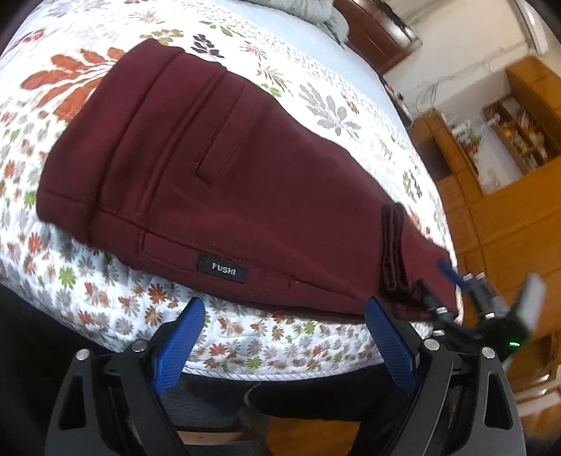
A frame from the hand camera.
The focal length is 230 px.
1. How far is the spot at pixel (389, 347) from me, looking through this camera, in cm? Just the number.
7.9
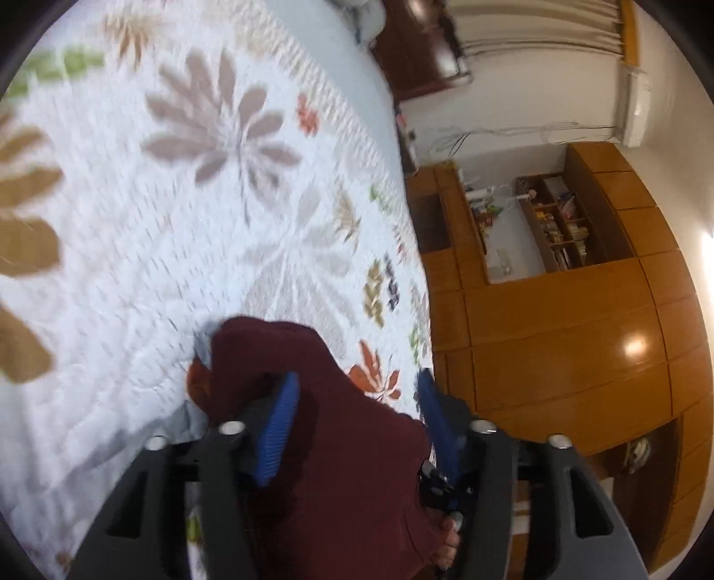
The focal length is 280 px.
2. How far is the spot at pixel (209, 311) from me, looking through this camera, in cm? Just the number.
13.7
